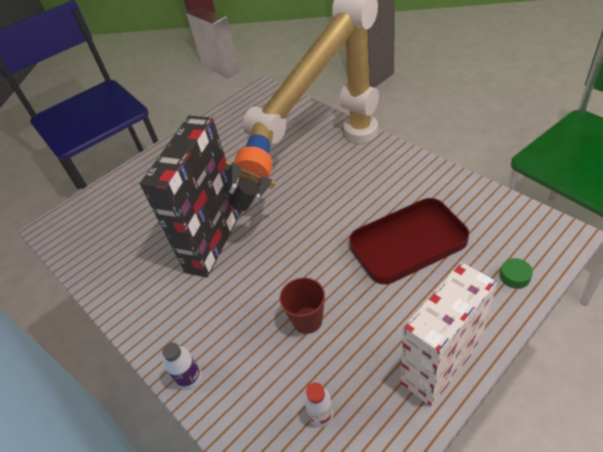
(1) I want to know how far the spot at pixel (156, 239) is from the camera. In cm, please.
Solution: 119.7 cm
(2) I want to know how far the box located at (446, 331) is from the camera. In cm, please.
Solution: 72.7 cm
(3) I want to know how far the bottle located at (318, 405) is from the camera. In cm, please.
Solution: 79.8 cm
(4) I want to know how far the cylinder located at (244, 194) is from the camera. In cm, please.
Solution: 99.1 cm
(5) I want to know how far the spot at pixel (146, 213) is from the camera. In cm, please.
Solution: 126.3 cm
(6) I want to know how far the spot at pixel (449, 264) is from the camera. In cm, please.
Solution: 104.1 cm
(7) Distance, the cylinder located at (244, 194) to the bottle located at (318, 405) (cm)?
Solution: 42.1 cm
